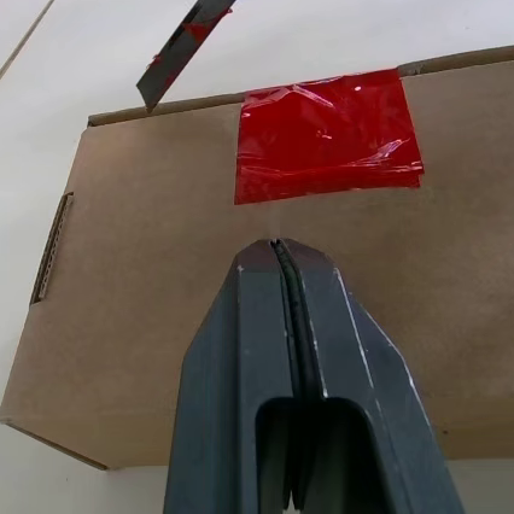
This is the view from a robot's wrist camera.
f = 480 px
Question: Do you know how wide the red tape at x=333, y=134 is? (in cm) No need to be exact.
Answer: ~5 centimeters

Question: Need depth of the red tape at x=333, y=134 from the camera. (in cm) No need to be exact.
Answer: ~13 centimeters

